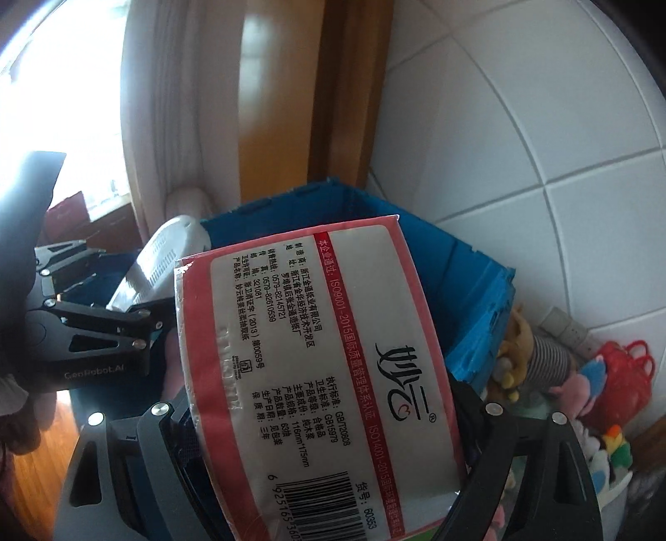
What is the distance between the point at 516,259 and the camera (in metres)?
0.52

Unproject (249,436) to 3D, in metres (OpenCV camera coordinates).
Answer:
(-0.023, 0.045, 0.064)

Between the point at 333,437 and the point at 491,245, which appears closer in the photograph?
the point at 333,437

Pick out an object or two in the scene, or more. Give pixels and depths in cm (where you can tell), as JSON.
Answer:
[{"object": "pink-and-white tissue pack", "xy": [325, 354], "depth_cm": 7.4}, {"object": "blue crate", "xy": [470, 300], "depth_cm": 42.0}, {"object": "power strip", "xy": [566, 329]}]

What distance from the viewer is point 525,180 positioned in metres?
0.42

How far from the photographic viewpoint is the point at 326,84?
18.62 inches

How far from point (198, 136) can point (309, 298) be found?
1.37 m

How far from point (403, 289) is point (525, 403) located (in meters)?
0.57

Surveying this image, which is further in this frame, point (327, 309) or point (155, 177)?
point (155, 177)

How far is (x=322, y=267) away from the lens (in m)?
0.08

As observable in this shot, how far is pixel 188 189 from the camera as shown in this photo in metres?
1.09

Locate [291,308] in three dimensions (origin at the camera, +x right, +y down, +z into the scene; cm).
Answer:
(-1.1, 0.8, 7.8)

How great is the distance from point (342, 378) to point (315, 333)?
0.02 metres

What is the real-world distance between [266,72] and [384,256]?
2.355 ft

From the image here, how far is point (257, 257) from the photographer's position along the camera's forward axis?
8.3cm

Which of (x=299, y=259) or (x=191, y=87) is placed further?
(x=191, y=87)

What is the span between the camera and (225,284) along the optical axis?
79 mm

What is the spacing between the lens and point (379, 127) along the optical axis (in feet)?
1.88
